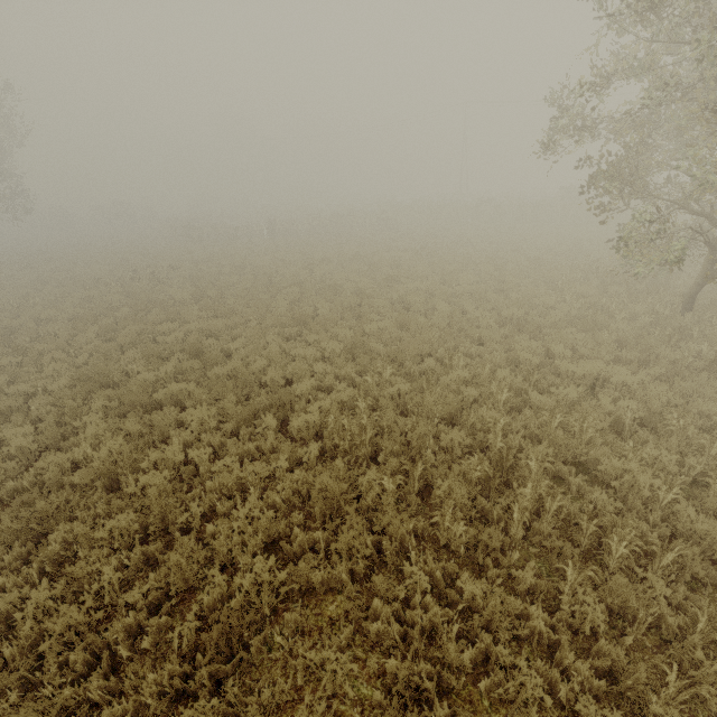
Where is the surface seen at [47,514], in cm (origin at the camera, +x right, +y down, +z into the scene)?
(-473, 238, 545)

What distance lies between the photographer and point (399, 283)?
16.3 meters

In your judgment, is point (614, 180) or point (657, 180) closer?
point (614, 180)

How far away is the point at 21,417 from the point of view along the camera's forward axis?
26.1 feet

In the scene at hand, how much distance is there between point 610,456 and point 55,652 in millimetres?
7973

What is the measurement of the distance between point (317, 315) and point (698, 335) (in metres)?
11.5

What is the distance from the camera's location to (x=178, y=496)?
558cm

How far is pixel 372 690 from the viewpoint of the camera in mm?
3705

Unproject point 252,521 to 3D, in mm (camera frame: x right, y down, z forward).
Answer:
(-1580, 2433, 5352)

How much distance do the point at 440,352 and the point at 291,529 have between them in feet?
19.7

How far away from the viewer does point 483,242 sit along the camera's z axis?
23172 millimetres

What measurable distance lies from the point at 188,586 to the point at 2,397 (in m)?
7.91

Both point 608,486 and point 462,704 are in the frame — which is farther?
point 608,486

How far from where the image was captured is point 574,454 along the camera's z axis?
20.9 ft

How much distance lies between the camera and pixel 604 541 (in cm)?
468

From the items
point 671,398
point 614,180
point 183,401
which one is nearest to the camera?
point 671,398

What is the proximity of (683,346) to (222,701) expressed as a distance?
1159 cm

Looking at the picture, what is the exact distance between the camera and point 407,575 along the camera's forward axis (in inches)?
177

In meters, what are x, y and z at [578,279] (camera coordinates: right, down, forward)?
(9.05, -3.25, 14.74)

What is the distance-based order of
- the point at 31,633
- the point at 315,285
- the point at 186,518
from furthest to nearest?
the point at 315,285, the point at 186,518, the point at 31,633

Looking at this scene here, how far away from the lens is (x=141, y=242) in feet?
110

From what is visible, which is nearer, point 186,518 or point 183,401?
point 186,518

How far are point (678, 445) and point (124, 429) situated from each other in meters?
10.4
